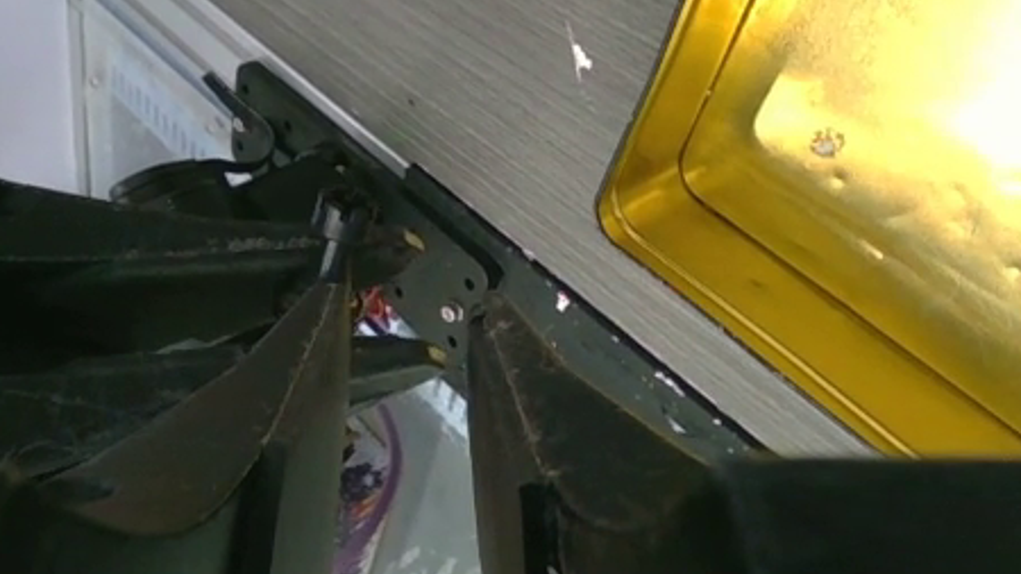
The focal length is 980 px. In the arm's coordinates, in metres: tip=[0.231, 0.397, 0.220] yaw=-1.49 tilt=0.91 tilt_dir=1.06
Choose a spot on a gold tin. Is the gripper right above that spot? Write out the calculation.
Gold tin: pixel (1003, 171)
Spot straight below the gripper: (935, 49)
Error right in the image ≈ 0.025 m
Error up in the image ≈ -0.031 m
Image right, in the arm's axes = (cos(yaw), sin(yaw)) = (cos(-1.49), sin(-1.49)) = (0.081, -0.997)
Image up, in the arm's axes = (-sin(yaw), cos(yaw)) = (0.997, 0.081)
Move = error right × image right + error up × image up = 0.025 × (0.081, -0.997) + (-0.031) × (0.997, 0.081) = (-0.029, -0.027) m
New position = tip + move = (0.231, 0.397) + (-0.029, -0.027) = (0.202, 0.370) m
Length of the move = √((-0.029)² + (-0.027)²) = 0.040 m
Lined up (within 0.02 m)? 0.040 ≥ 0.02, so no
